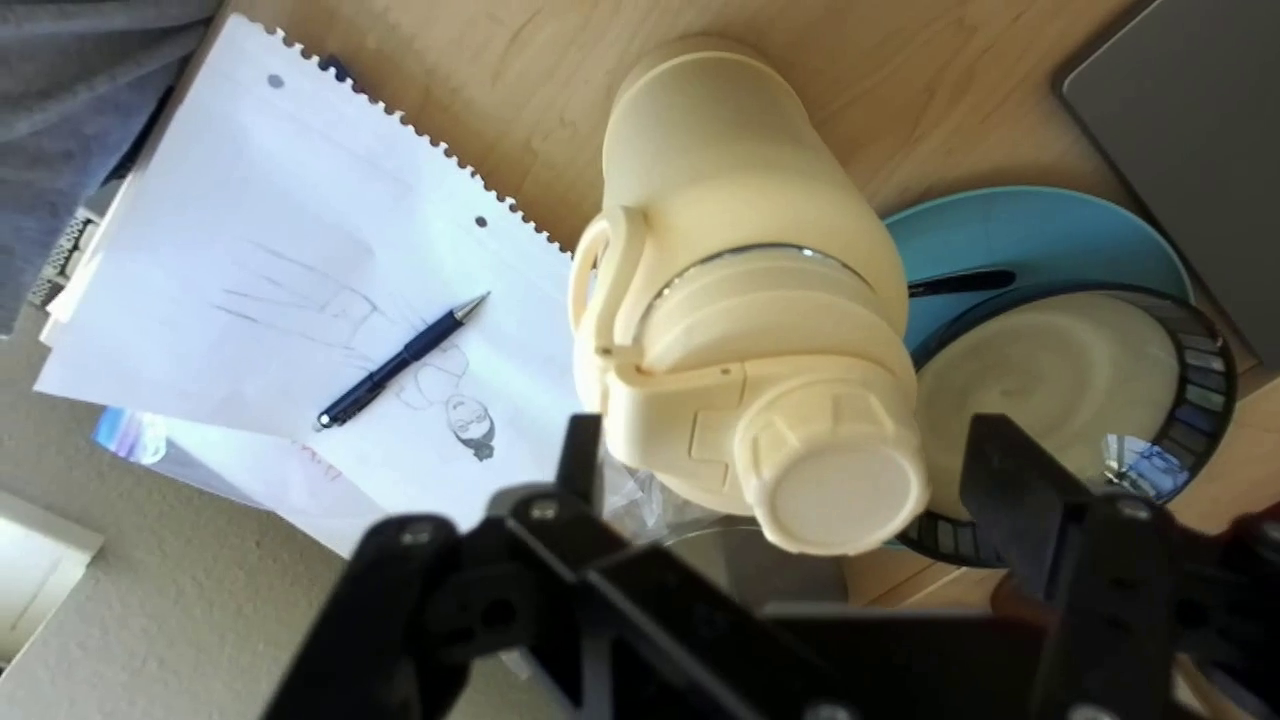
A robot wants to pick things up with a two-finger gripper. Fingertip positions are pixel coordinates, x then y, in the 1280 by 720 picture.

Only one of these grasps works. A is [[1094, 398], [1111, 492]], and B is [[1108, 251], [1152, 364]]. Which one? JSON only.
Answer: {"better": "A", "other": "slips"}

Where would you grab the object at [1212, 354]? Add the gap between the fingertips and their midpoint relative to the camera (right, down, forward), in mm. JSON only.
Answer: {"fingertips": [[1095, 348], [1175, 269]], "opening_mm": 55, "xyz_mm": [265, -28, 398]}

